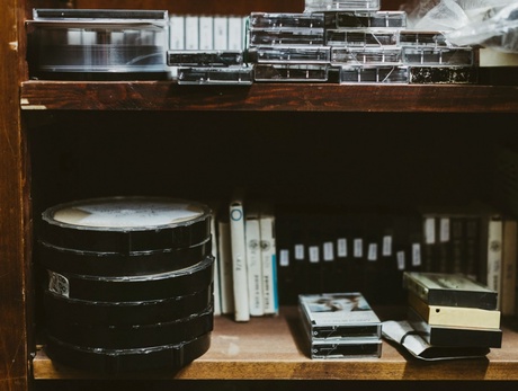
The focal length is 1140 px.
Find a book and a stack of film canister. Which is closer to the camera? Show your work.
Book: at (239, 257), depth ≈ 122.2 cm
Stack of film canister: at (127, 283), depth ≈ 105.8 cm
Compare the depths: 105.8 < 122.2
Closer to the camera: stack of film canister
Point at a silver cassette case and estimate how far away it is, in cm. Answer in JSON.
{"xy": [292, 54], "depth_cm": 108.0}
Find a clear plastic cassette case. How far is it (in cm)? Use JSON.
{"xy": [97, 41], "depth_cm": 110.4}
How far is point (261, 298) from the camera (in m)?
1.24
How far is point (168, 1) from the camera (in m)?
1.32
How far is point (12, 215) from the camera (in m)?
1.06
